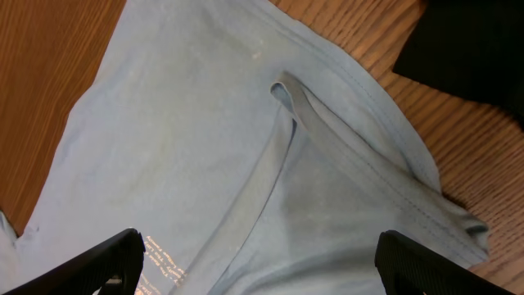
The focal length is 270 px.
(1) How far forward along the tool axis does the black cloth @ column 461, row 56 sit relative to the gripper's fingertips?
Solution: It's 9.3 centimeters.
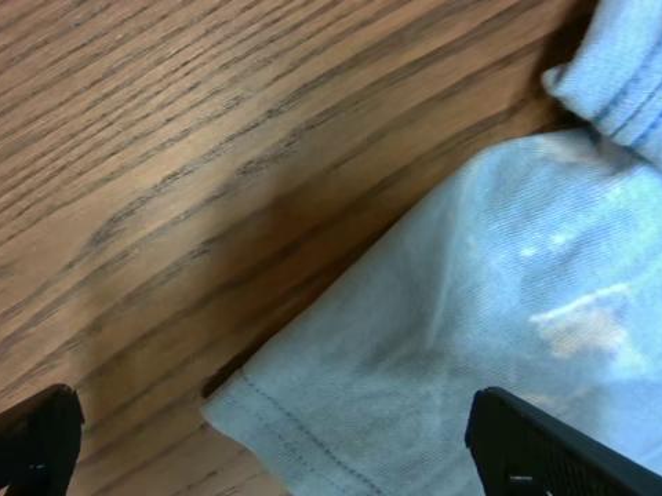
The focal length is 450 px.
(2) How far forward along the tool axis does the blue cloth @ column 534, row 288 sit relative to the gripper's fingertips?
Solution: It's 2.9 centimeters.
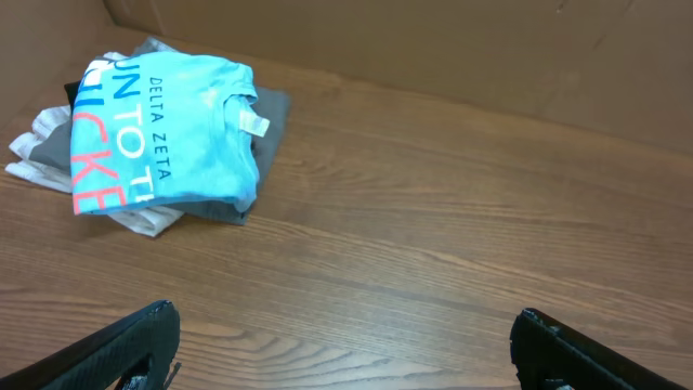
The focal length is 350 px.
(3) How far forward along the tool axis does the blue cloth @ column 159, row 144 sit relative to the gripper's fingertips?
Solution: It's 34.1 centimeters.
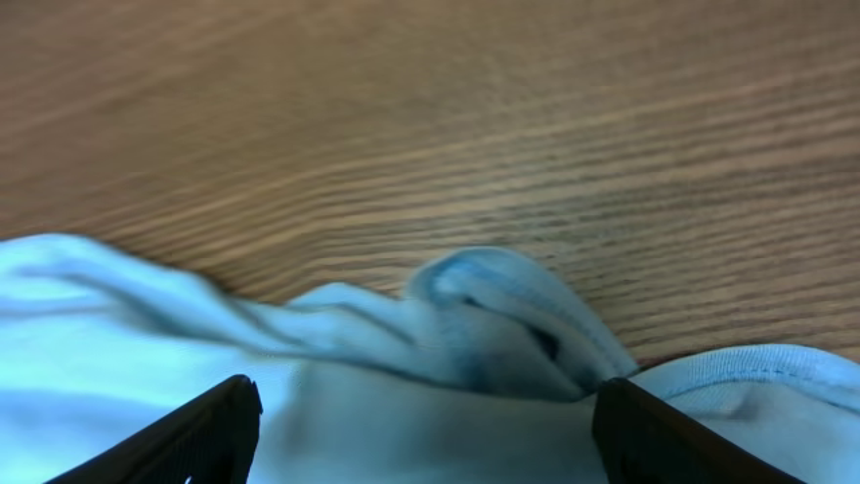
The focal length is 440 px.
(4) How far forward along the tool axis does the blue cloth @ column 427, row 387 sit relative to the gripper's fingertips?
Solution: It's 3.1 centimeters.
